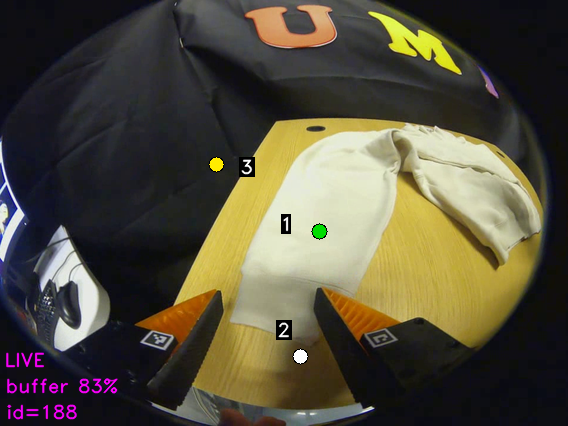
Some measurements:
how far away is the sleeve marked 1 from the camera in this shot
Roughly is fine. The camera's distance to the sleeve marked 1 comes out to 19 centimeters.
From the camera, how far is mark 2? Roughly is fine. The photo places mark 2 at a depth of 10 centimeters.
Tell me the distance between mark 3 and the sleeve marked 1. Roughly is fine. The direct distance between mark 3 and the sleeve marked 1 works out to 60 centimeters.
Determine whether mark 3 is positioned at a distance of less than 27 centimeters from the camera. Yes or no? no
